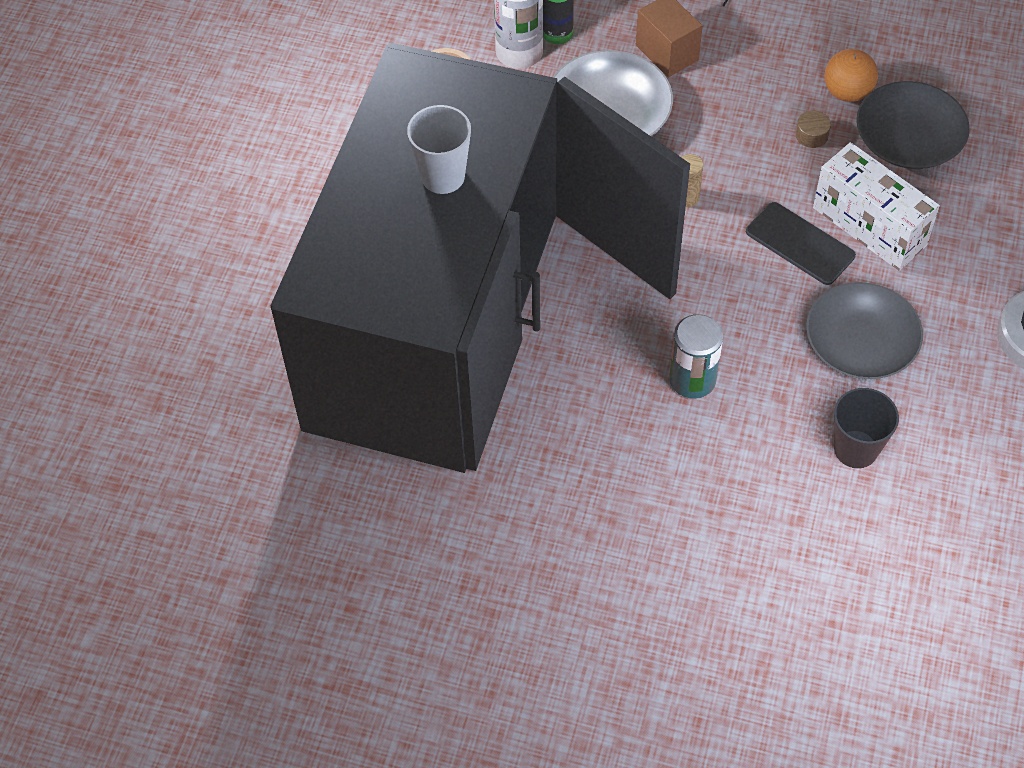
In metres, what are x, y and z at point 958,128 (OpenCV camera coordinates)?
(0.681, -0.390, 2.649)

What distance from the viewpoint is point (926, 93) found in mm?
2681

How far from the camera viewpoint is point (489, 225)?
87.39 inches

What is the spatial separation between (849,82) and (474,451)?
85.4cm

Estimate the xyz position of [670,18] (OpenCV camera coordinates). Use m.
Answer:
(0.246, -0.568, 2.699)

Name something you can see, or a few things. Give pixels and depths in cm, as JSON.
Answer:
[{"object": "box", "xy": [668, 35], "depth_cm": 268.1}, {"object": "cup", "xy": [863, 426], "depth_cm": 238.6}]

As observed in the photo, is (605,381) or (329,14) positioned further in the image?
(329,14)

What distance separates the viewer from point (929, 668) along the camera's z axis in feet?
7.277

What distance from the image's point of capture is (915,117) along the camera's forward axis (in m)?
2.685

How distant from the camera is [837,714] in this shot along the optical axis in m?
2.188

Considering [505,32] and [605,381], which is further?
[505,32]

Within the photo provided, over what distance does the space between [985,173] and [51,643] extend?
1517 mm

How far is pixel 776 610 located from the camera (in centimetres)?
226.4

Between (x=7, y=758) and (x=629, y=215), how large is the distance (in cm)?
109.8

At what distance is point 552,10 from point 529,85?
0.422 m

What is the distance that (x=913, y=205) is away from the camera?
247.8 cm

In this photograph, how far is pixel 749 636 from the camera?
7.367 feet

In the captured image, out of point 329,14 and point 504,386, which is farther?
point 329,14
